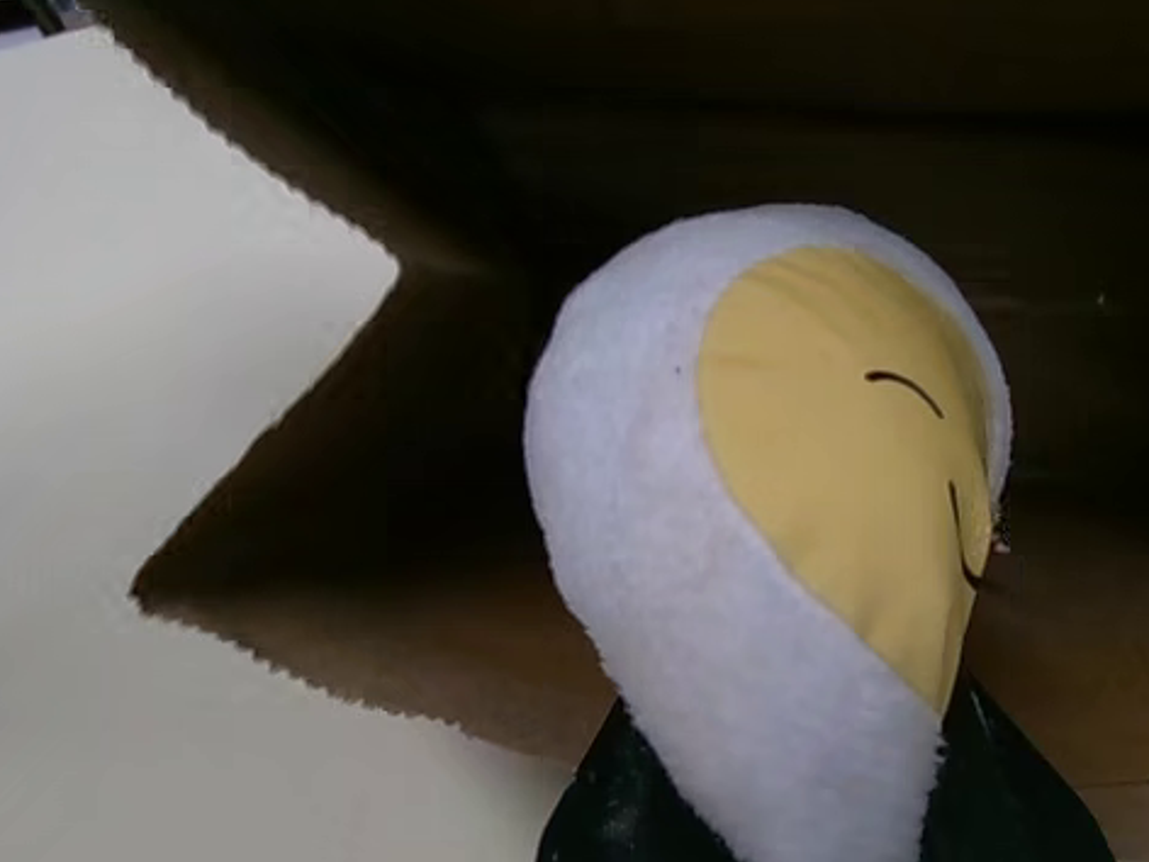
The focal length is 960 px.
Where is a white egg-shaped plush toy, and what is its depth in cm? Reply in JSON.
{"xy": [772, 420], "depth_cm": 6.1}
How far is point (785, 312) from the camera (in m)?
0.07
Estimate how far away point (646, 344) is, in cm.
6.5
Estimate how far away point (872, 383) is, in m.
0.07
